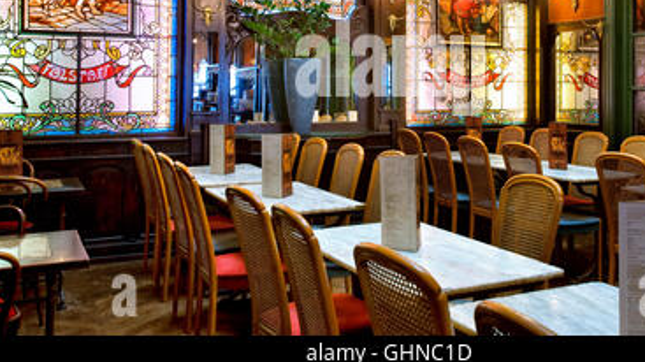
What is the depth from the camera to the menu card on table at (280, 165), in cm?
367.4
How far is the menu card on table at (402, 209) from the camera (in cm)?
242.2
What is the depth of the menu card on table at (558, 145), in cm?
495.7
